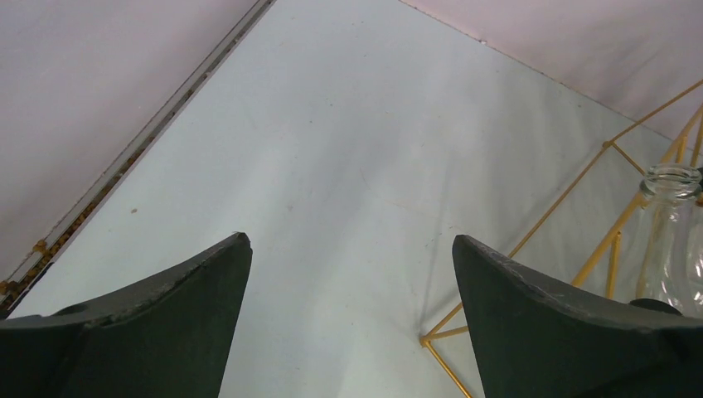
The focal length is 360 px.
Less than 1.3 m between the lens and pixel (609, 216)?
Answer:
yes
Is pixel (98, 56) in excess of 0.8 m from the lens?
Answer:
no
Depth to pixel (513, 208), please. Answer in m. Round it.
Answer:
0.50 m, roughly.
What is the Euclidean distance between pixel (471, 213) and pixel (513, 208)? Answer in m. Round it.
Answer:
About 0.07 m, straight-line.
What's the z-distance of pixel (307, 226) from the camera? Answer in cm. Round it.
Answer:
That's 41 cm.
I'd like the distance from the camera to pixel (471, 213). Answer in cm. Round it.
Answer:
Somewhere near 48 cm.
